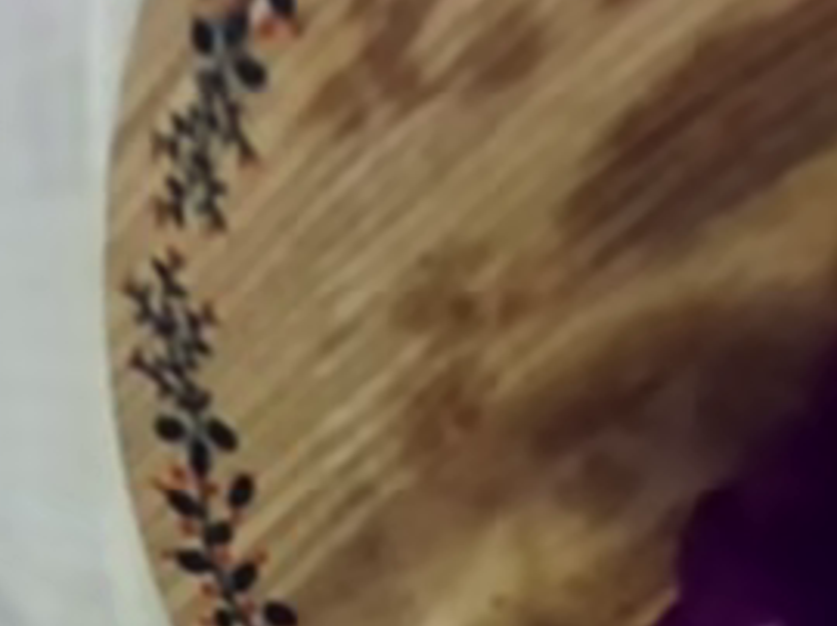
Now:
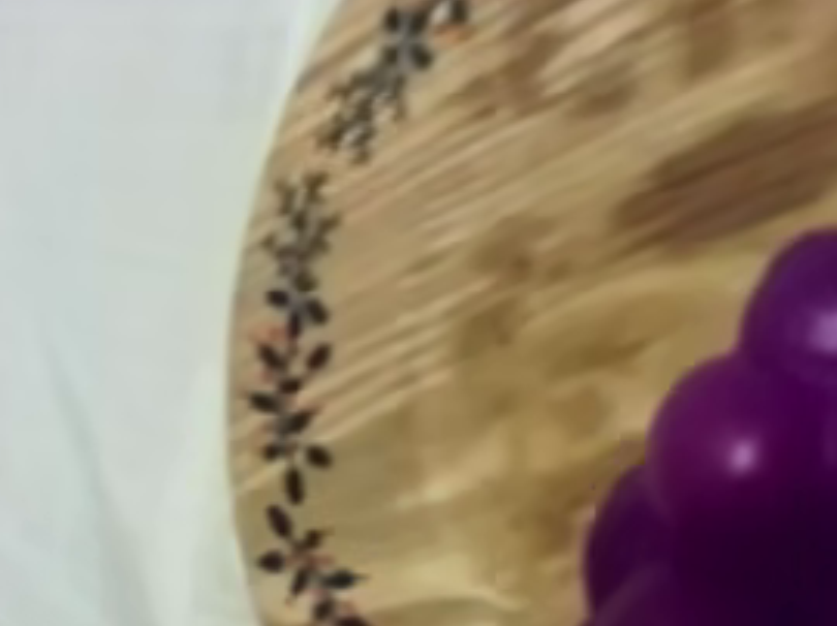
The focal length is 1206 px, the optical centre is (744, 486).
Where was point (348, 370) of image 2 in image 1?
[283, 499]
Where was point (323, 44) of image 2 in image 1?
[129, 89]
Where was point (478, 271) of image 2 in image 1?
[408, 331]
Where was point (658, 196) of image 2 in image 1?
[619, 176]
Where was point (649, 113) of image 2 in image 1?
[573, 65]
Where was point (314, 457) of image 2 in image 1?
[275, 617]
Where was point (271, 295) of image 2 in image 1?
[160, 426]
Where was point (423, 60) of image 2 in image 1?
[254, 76]
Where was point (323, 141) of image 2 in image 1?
[164, 214]
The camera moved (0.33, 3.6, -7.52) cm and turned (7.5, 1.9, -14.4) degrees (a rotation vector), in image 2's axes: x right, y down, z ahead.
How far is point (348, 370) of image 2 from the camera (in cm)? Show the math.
Same point in image 1: (283, 499)
Lens distortion: too large to triangulate
Depth by eye ≈ 28.2 cm
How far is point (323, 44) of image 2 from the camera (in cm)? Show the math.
Same point in image 1: (129, 89)
Lens distortion: too large to triangulate
Depth by eye ≈ 27.5 cm
